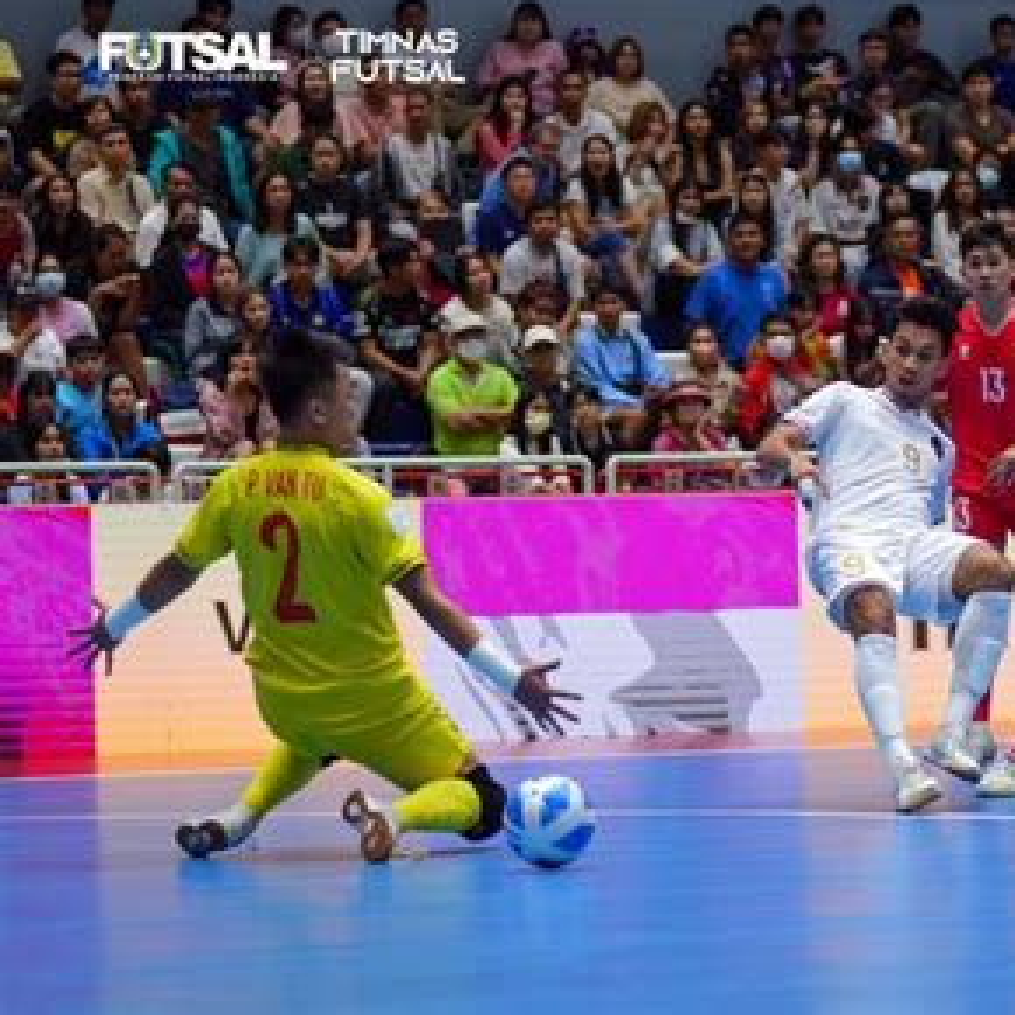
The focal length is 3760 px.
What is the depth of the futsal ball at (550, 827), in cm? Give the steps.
Edge pixels: (551, 774), (551, 869)
Real size ≈ 31.2 cm
Apparent size = 869 − 774 = 95 px
Distance from the camera = focal length × real size ÷ apparent size = 3760 × 31.2 ÷ 95 = 1234.9 cm
